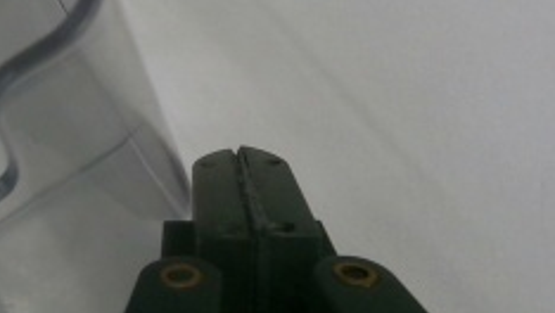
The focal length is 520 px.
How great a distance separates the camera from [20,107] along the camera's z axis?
154 millimetres

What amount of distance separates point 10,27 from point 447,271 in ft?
0.511

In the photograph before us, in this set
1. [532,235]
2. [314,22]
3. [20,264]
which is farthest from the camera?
[314,22]

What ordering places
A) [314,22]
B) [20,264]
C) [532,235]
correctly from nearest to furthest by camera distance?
[20,264] < [532,235] < [314,22]

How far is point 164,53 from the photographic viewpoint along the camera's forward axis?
0.164m

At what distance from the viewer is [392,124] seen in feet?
0.527

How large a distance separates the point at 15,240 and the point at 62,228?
0.045 ft

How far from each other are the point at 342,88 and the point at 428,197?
0.041 meters

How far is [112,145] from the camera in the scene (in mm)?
150

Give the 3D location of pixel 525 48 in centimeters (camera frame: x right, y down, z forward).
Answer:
(7.6, -3.4, 17.7)

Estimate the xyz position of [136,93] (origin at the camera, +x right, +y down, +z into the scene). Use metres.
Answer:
(-0.045, -0.020, 0.158)

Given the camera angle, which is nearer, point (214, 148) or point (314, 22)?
point (214, 148)

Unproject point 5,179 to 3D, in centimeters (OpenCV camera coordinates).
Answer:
(-8.1, 0.7, 14.3)

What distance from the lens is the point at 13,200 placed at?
0.139 meters

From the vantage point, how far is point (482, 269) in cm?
14.4

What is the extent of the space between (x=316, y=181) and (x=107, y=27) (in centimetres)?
8.5

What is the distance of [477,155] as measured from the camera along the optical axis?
0.159 m

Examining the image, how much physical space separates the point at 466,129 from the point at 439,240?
3.6cm

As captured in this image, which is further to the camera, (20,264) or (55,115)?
(55,115)

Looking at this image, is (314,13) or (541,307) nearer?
(541,307)

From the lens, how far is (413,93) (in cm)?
16.6

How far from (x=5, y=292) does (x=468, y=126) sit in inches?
5.43

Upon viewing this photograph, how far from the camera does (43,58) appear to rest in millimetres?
161
